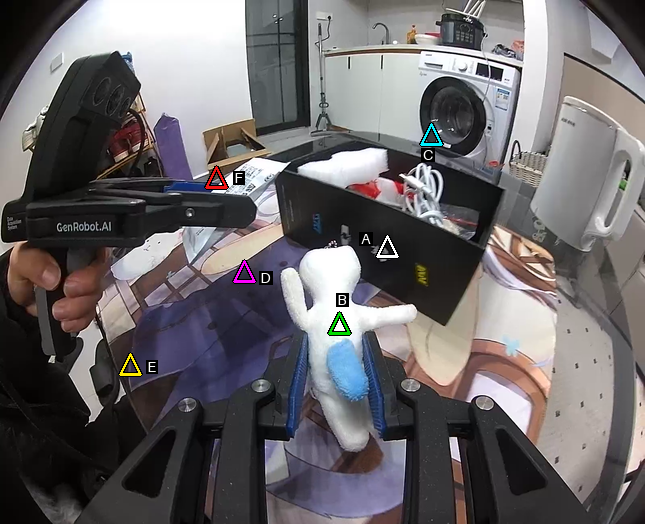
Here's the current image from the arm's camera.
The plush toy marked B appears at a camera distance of 11.6cm.
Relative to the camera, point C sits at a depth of 117.1cm.
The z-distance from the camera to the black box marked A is 16.2cm.
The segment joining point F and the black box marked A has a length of 121.2cm.
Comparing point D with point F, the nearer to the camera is point D.
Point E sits 14.0cm from the camera.
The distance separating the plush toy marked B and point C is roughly 147.2cm.
